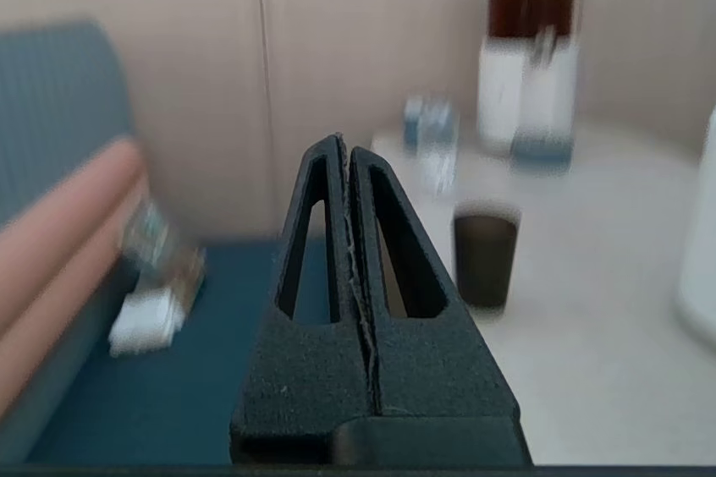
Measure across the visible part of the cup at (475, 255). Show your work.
Real span ~ 6.8 cm
Endpoints: (454, 252), (513, 261)
Span in pixels = sqrt((513 - 454)**2 + (261 - 252)**2) = 60 px
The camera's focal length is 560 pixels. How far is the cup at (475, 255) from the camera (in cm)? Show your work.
Depth = focal length * real span / span in pixels = 560 * 6.8 / 60 = 63.5 cm
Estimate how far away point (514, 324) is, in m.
0.654
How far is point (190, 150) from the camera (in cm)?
158.6
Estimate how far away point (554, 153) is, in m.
1.135
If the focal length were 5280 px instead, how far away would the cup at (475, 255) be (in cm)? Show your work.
Depth = focal length * real span / span in pixels = 5280 * 6.8 / 60 = 598.4 cm
